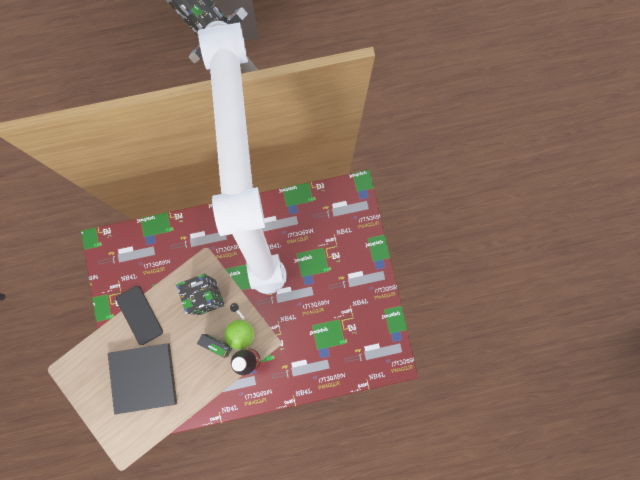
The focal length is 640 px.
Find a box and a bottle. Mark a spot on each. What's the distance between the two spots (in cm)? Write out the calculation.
Box: pixel (200, 295), depth ≈ 150.4 cm
Bottle: pixel (245, 361), depth ≈ 144.3 cm
Offset across the image ≈ 18.2 cm
Depth offset = 150.4 - 144.3 = 6.1 cm
Straight-line distance = √(offset across the image² + depth offset²) = √(18.2² + 6.1²) = 19.2 cm
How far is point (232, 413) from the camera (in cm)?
164.2
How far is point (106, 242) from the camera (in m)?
1.702
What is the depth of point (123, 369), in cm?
162.6
